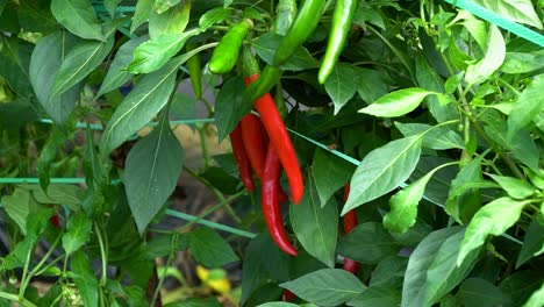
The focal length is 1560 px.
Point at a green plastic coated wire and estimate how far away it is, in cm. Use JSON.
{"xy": [210, 223], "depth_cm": 180.2}
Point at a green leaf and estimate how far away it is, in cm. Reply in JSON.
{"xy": [152, 172], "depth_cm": 137.3}
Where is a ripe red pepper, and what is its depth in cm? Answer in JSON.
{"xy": [280, 141], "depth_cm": 133.2}
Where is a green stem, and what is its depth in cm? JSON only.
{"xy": [102, 255], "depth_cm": 150.7}
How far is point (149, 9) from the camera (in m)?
1.24
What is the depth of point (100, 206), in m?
1.49
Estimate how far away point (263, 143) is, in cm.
142.9
